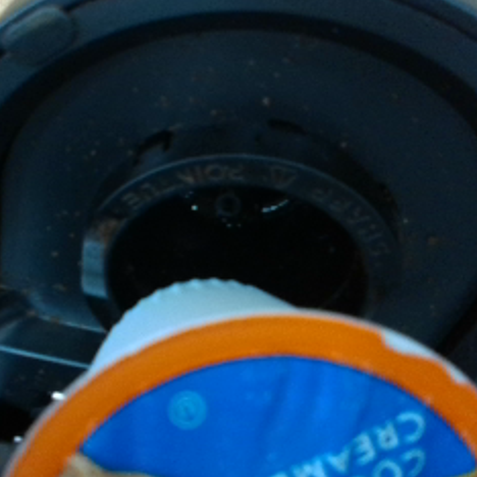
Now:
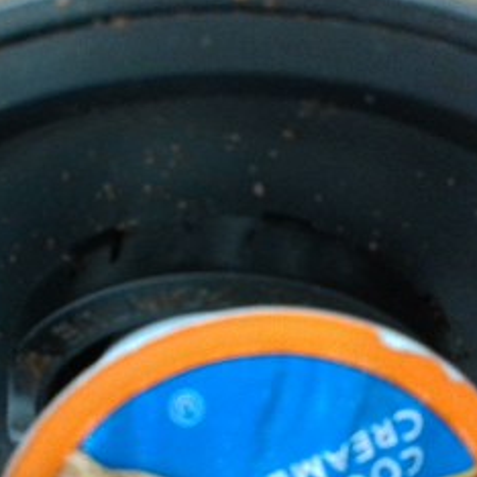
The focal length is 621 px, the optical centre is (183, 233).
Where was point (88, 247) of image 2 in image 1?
[147, 144]
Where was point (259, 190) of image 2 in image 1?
[266, 102]
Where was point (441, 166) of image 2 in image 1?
[386, 83]
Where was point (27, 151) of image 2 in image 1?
[113, 69]
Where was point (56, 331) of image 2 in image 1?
[124, 198]
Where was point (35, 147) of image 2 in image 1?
[119, 67]
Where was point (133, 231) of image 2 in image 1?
[179, 132]
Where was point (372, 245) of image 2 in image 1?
[343, 144]
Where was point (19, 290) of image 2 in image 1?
[95, 178]
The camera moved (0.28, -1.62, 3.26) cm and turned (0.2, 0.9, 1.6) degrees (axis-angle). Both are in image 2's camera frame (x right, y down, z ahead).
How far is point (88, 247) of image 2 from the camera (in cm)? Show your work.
Match in image 1: (147, 144)
Lens distortion: small
Without the rotation = (147, 144) rotated by (-0.2, -0.9, -1.6) degrees = (135, 147)
Shift in y = 147 - 247 = -100 px
Pixels from centre = 147 - 233 = -86 px
Depth = (focal length * move down - pixels from centre * move ahead) / shift = (621 * (-1.62) - (-86) * 3.26) / (-100) = (-1006.02 - (-280.36)) / (-100) = -725.66 / (-100) = 7.3 cm
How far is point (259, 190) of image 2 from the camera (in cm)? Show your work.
Match in image 1: (266, 102)
Lens distortion: small
Without the rotation = (266, 102) rotated by (-0.2, -0.9, -1.6) degrees = (252, 102)
Shift in y = 102 - 190 = -88 px
Pixels from centre = 102 - 233 = -131 px
Depth = (focal length * move down - pixels from centre * move ahead) / shift = (621 * (-1.62) - (-131) * 3.26) / (-88) = (-1006.02 - (-427.06)) / (-88) = -578.96 / (-88) = 6.6 cm
